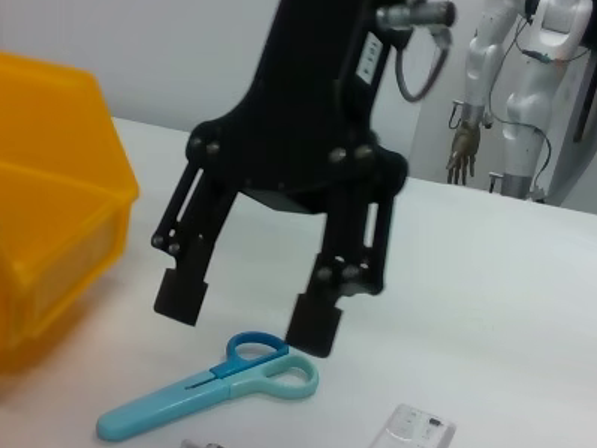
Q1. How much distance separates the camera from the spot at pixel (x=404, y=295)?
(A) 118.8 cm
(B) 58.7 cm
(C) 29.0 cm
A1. (B) 58.7 cm

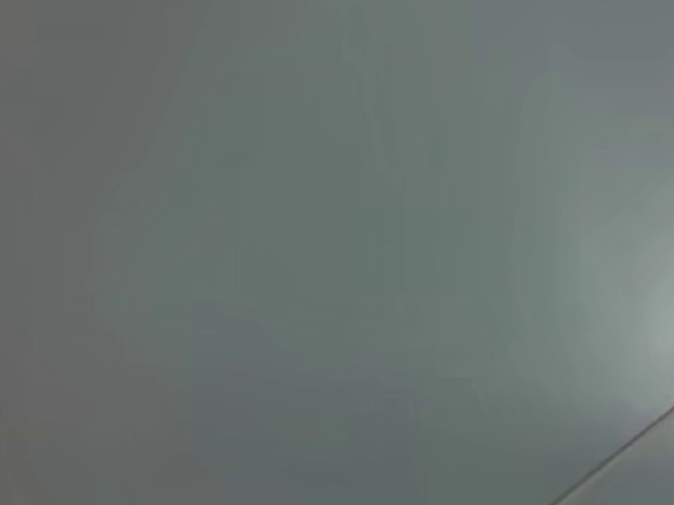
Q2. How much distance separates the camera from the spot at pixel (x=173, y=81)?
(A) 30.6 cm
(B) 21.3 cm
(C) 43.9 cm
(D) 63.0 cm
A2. (C) 43.9 cm

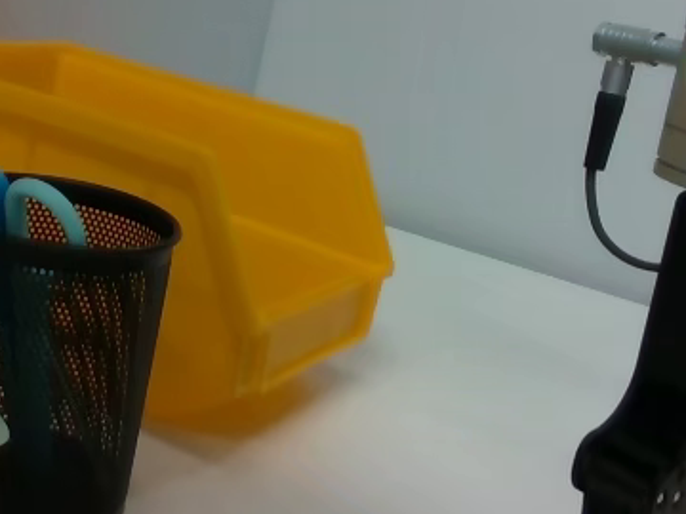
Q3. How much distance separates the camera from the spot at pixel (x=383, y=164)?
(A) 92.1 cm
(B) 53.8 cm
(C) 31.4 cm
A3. (A) 92.1 cm

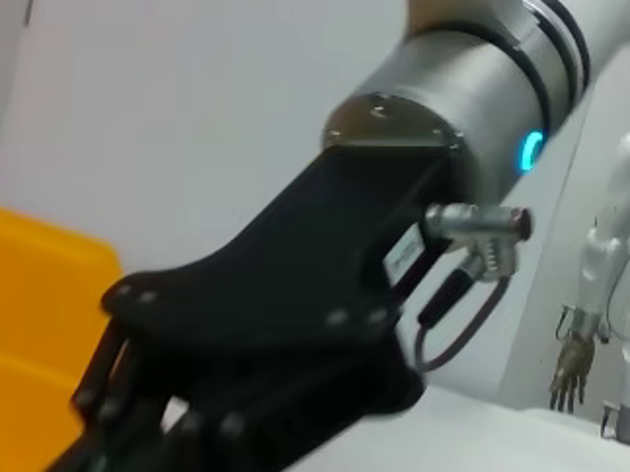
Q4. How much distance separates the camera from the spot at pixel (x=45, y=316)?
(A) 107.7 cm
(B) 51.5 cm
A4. (B) 51.5 cm

